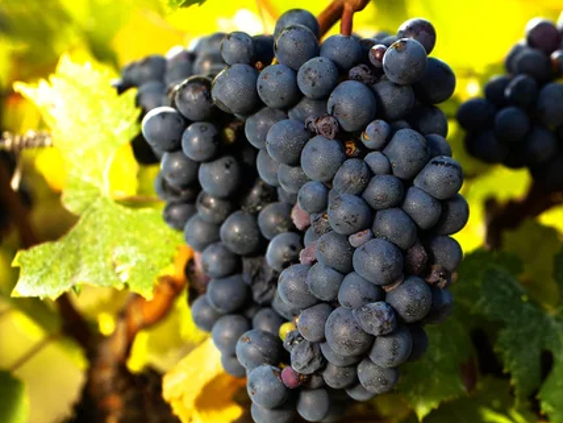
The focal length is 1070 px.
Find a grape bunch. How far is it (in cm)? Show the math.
Position in the image: (316, 207)
Edge pixels: (308, 13), (320, 421)
Size in pixels = √((320 − 308)² + (421 − 13)²) = 408 px
Physical size ≈ 12.5 cm
Distance from the camera = focal length × physical size / size in pixels = 1070 × 12.5 / 408 = 32.8 cm
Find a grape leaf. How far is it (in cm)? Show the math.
Position in the image: (90, 191)
Edge pixels: (79, 65), (103, 283)
Size in pixels = √((103 − 79)² + (283 − 65)²) = 219 px
Physical size ≈ 8.0 cm
Distance from the camera = focal length × physical size / size in pixels = 1070 × 8.0 / 219 = 39.1 cm
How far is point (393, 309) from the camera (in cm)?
31.3
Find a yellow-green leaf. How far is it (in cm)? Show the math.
Position in the image: (100, 253)
Edge pixels: (21, 274), (179, 233)
Size in pixels = √((179 − 21)² + (274 − 233)²) = 163 px
Physical size ≈ 5.7 cm
Distance from the camera = focal length × physical size / size in pixels = 1070 × 5.7 / 163 = 37.4 cm
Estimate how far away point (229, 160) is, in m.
0.352
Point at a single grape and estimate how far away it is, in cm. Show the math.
Position in the image: (237, 90)
Edge pixels: (232, 66), (242, 115)
Size in pixels = √((242 − 232)² + (115 − 66)²) = 50 px
Physical size ≈ 1.5 cm
Distance from the camera = focal length × physical size / size in pixels = 1070 × 1.5 / 50 = 32.1 cm
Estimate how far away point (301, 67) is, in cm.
32.6
